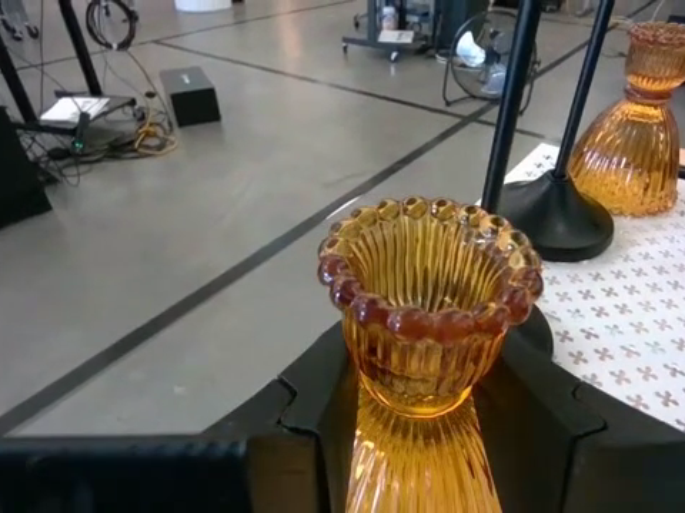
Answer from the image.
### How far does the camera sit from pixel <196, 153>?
274 cm

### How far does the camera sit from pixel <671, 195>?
26 cm

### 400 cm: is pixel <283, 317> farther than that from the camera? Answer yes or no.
No

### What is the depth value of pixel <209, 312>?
169 cm

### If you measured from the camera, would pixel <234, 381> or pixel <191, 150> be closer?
Pixel <234, 381>

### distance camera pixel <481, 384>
9 cm

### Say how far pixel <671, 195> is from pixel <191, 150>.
280 cm

